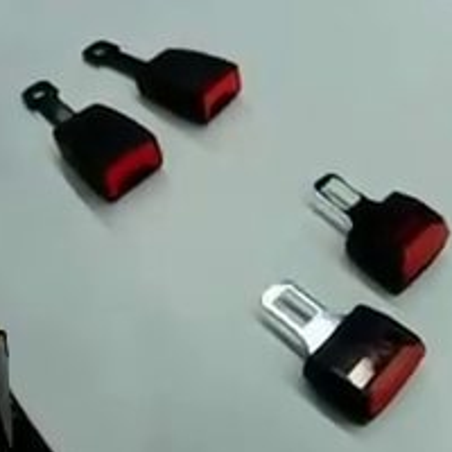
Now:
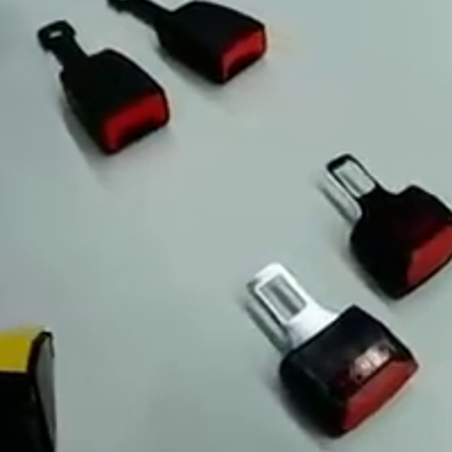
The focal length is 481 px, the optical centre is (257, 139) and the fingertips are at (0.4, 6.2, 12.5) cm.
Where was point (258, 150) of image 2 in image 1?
[248, 179]
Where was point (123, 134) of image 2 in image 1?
[122, 181]
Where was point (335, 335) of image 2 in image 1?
[348, 333]
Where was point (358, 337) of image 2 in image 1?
[370, 332]
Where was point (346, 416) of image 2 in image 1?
[371, 404]
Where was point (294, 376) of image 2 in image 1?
[320, 375]
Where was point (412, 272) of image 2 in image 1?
[406, 268]
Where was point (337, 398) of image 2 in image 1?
[361, 389]
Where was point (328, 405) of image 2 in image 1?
[354, 396]
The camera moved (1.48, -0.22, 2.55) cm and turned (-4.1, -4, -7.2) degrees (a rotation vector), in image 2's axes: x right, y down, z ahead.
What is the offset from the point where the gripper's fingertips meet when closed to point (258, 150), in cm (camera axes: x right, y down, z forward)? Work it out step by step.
Same point in image 1: (248, 179)
Lens distortion: small
With the camera's turn undone = (248, 179) rotated by (4.1, 4, 7.2) degrees = (279, 145)
Disparity in x = 279 - 258 = 21 px
Pixels from centre = 279 - 257 = 22 px
Depth = (focal length * move right - pixels from centre * move ahead) / disparity = (481 * 1.48 - 22 * 2.55) / 21 = (711.88 - 56.1) / 21 = 655.78 / 21 = 31.2 cm
Right of the camera = (x - centre x) * depth / focal length = (258 - 257) * 31.2 / 481 = 0.1 cm
Down from the camera = (y - centre y) * depth / focal length = (150 - 139) * 31.2 / 481 = 0.7 cm
Offset = (right, down, depth) - fingertips = (0.1, 0.7, 31.2) - (0.4, 6.2, 12.5) = (-0.3, -5.5, 18.7) cm
Between the fingers? no
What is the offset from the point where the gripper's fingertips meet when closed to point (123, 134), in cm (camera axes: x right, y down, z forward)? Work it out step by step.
Same point in image 1: (122, 181)
Lens distortion: small
With the camera's turn undone = (122, 181) rotated by (4.1, 4, 7.2) degrees = (156, 131)
Disparity in x = 156 - 123 = 33 px
Pixels from centre = 156 - 257 = -101 px
Depth = (focal length * move right - pixels from centre * move ahead) / disparity = (481 * 1.48 - (-101) * 2.55) / 33 = (711.88 - (-257.55)) / 33 = 969.43 / 33 = 29.4 cm
Right of the camera: about -8.4 cm
Down from the camera: about -0.3 cm
Offset = (right, down, depth) - fingertips = (-8.4, -0.3, 29.4) - (0.4, 6.2, 12.5) = (-8.8, -6.5, 16.9) cm
Between the fingers? no
